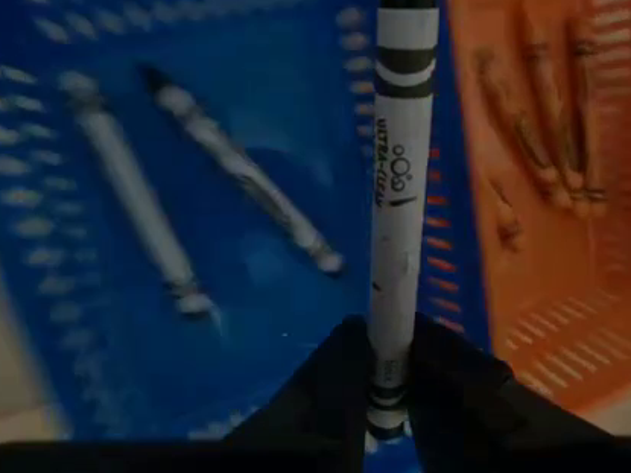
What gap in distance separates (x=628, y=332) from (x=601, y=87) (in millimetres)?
100

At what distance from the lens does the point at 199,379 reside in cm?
17.8

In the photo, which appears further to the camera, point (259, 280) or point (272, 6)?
point (259, 280)

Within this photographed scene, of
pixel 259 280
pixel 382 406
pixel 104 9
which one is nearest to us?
pixel 382 406

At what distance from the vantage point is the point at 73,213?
147 mm

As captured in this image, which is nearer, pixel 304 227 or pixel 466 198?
pixel 466 198

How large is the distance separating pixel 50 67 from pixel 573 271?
215mm

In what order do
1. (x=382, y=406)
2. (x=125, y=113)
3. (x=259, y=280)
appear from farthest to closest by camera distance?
(x=259, y=280)
(x=125, y=113)
(x=382, y=406)

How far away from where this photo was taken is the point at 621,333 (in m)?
0.18

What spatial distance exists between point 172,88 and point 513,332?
161mm

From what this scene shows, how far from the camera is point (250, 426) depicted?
59 mm

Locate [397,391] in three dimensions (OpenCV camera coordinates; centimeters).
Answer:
(1.5, 2.8, 8.8)

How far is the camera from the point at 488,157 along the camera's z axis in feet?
0.64

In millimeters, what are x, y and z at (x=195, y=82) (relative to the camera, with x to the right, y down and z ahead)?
(-37, -48, 157)

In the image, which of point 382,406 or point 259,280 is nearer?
point 382,406

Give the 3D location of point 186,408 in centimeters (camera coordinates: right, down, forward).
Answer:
(-4.6, 6.2, 17.9)

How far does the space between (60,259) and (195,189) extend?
4.8cm

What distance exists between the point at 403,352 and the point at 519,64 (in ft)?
0.49

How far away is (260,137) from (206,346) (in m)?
0.07

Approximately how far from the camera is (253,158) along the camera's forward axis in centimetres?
16.8

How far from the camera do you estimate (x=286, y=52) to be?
16.4 centimetres

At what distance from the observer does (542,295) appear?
21.5 centimetres

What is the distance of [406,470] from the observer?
0.483ft
